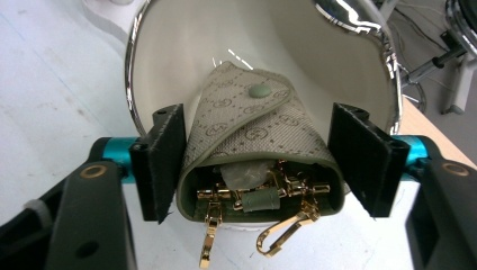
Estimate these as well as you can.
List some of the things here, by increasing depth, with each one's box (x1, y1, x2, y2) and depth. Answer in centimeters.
white plastic object: [220, 160, 274, 190]; 10.2 cm
gold metal clasp: [256, 200, 321, 258]; 10.3 cm
white bowl: [126, 0, 400, 140]; 11.9 cm

